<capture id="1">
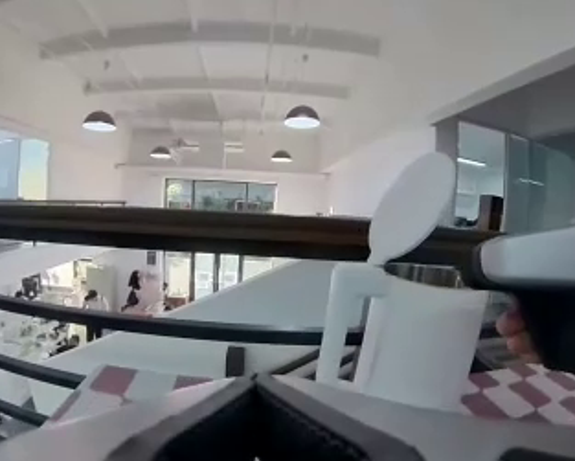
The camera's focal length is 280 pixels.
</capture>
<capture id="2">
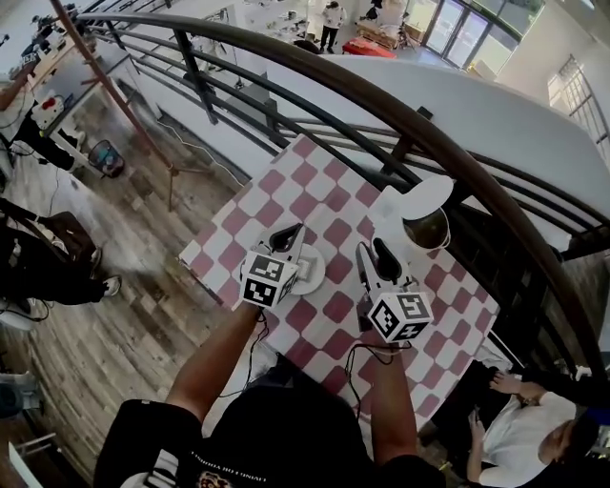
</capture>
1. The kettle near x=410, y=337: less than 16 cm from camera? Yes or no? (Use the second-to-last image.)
No
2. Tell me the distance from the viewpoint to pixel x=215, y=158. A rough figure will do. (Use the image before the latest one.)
Roughly 624 cm
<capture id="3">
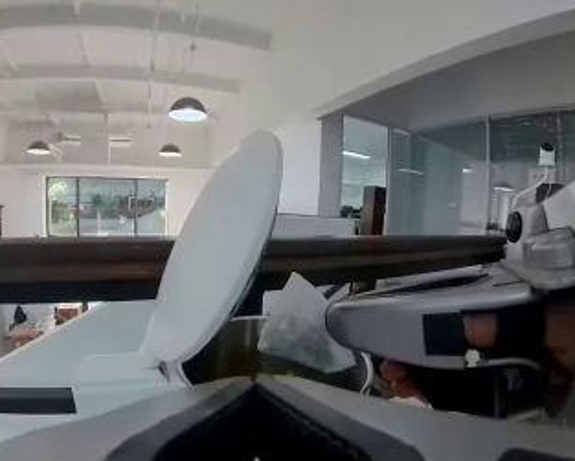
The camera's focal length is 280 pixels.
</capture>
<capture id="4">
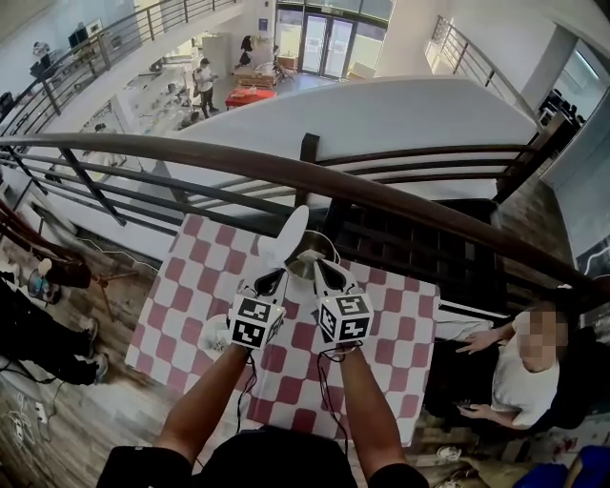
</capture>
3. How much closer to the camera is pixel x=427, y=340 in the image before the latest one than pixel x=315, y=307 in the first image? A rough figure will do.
197 cm
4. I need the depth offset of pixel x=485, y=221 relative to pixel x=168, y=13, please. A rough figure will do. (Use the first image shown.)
Roughly -94 cm
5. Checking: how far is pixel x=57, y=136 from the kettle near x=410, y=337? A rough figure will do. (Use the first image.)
Roughly 600 cm
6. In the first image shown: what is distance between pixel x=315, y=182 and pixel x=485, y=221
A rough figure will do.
Roughly 441 cm
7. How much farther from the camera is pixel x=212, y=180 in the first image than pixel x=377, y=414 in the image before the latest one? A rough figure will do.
616 cm
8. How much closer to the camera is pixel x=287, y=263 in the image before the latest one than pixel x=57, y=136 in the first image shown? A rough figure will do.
357 cm
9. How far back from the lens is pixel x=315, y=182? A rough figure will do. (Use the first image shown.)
Roughly 632 cm
